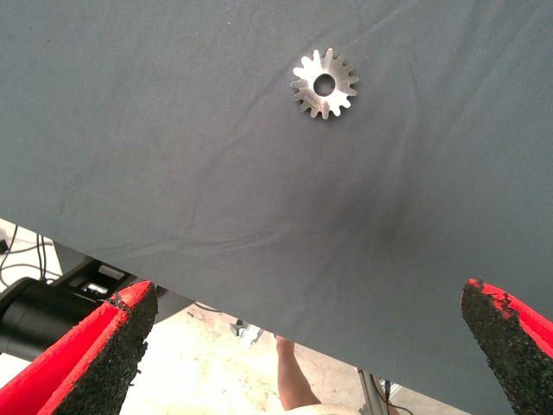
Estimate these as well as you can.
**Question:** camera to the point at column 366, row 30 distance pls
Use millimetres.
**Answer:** About 258 mm.

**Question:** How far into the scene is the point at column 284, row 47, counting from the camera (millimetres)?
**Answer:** Estimated at 266 mm.

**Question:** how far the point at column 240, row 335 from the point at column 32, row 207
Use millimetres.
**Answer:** It's about 1411 mm.

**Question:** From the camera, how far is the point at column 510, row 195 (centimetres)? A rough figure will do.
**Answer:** Depth: 32 cm.

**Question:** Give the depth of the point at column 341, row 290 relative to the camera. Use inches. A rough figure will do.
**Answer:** That's 14 in.

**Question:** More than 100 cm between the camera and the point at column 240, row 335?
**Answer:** yep

